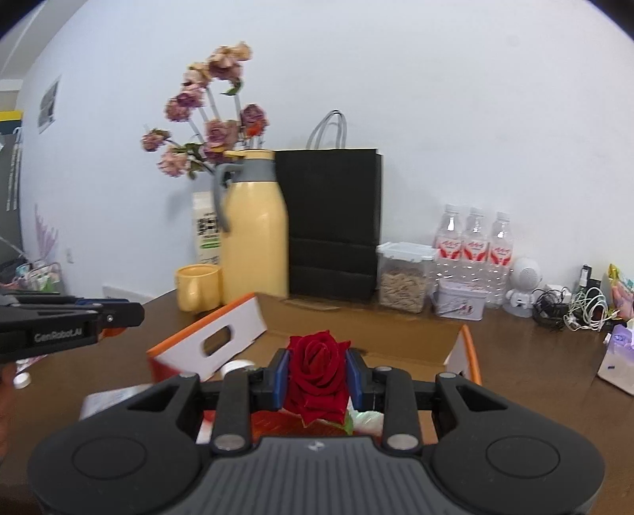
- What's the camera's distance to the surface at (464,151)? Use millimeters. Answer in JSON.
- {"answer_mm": 577}
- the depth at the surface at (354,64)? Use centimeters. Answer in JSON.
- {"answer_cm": 59}
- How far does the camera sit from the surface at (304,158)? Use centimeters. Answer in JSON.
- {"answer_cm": 61}
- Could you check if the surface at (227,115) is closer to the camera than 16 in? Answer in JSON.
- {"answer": false}
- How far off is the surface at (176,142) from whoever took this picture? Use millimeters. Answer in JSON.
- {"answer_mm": 811}
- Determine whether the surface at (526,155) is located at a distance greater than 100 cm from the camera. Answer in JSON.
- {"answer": false}
